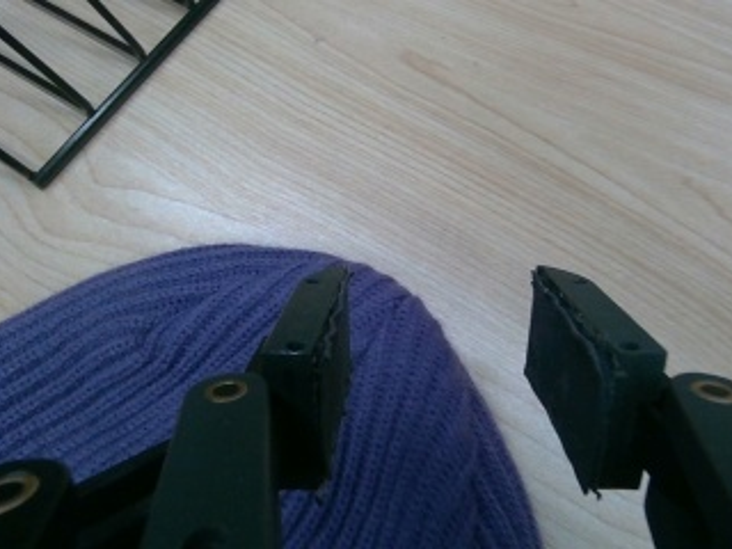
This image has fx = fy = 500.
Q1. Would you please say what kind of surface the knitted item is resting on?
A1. A light wood-grain surface

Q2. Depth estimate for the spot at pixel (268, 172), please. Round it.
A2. 19 cm.

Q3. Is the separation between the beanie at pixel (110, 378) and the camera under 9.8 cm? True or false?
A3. False.

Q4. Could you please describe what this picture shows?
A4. A black two-fingered gripper is open above a purple ribbed knit item, which looks like a beanie, on a light wood-grain surface, with part of a black wire frame at the top left.

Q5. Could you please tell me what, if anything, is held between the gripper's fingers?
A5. Nothing appears to be gripped

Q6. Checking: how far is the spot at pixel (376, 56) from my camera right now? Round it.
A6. 20 cm.

